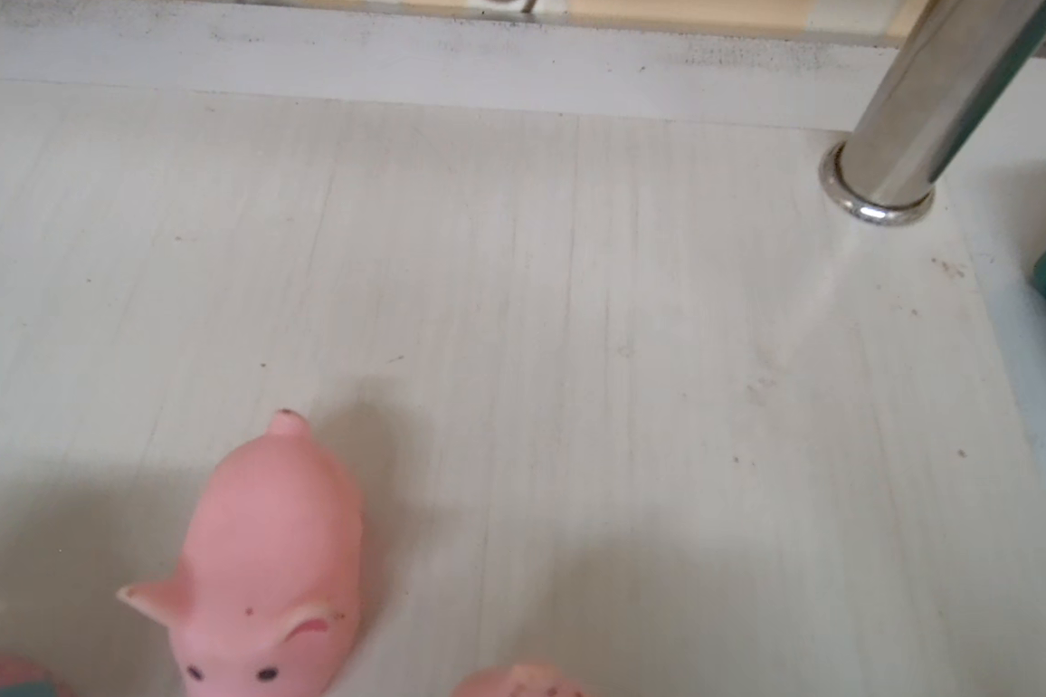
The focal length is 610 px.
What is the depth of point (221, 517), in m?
0.10
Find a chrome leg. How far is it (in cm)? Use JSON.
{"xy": [943, 68], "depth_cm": 14.3}
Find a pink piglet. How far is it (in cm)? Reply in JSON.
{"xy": [272, 596], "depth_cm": 9.9}
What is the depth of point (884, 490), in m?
0.14
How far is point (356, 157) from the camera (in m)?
0.19
